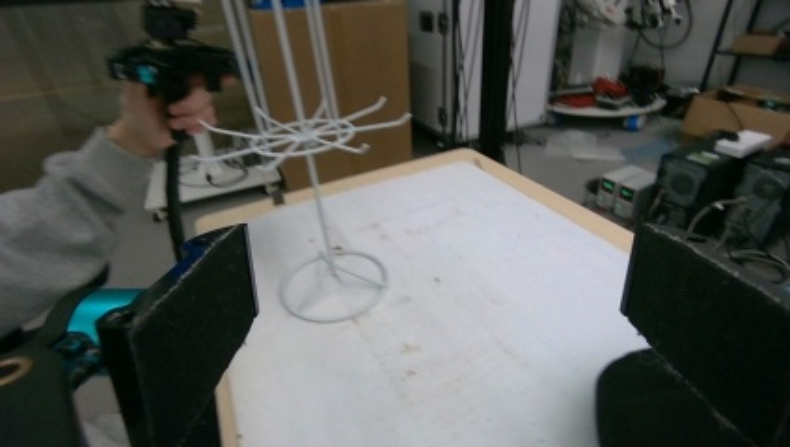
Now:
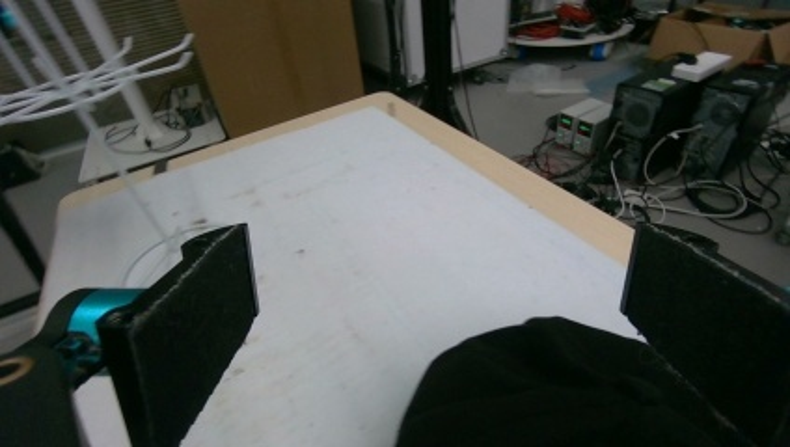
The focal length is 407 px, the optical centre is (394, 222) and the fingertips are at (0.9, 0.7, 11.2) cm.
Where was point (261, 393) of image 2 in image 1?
[437, 392]
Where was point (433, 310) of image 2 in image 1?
[569, 334]
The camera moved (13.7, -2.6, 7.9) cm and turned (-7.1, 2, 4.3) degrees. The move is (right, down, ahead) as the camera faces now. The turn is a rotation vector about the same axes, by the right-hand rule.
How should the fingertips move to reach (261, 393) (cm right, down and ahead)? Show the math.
In image 1: (437, 392)
Lens distortion: small
With the camera's turn undone = (437, 392) rotated by (7.1, -2, -4.3) degrees = (431, 332)
Shift in x = 431 − 261 = 170 px
Pixels from centre = 431 − 394 = 37 px
Depth = (focal length × move right − pixels from centre × move ahead) ÷ shift = (407 × 13.7 − 37 × 7.9) ÷ 170 = (5575.9 − 292.3) ÷ 170 = 5283.6 ÷ 170 = 31.1 cm
Right of the camera = (x − centre x) × depth ÷ focal length = (261 − 394) × 31.1 ÷ 407 = -10.2 cm
Down from the camera = (y − centre y) × depth ÷ focal length = (393 − 222) × 31.1 ÷ 407 = 13.1 cm
Offset = (right, down, depth) − fingertips = (-10.2, 13.1, 31.1) − (0.9, 0.7, 11.2) = (-11.1, 12.4, 19.9) cm
Would closing now pinch that exact spot? no
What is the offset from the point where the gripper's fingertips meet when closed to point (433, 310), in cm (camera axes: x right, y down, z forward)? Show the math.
In image 1: (569, 334)
Lens distortion: small
With the camera's turn undone = (569, 334) rotated by (7.1, -2, -4.3) degrees = (554, 268)
Shift in x = 554 − 433 = 121 px
Pixels from centre = 554 − 394 = 160 px
Depth = (focal length × move right − pixels from centre × move ahead) ÷ shift = (407 × 13.7 − 160 × 7.9) ÷ 121 = (5575.9 − 1264) ÷ 121 = 4311.9 ÷ 121 = 35.6 cm
Right of the camera = (x − centre x) × depth ÷ focal length = (433 − 394) × 35.6 ÷ 407 = 3.4 cm
Down from the camera = (y − centre y) × depth ÷ focal length = (310 − 222) × 35.6 ÷ 407 = 7.7 cm
Offset = (right, down, depth) − fingertips = (3.4, 7.7, 35.6) − (0.9, 0.7, 11.2) = (2.5, 7.0, 24.4) cm
Would closing now pinch that exact spot? no
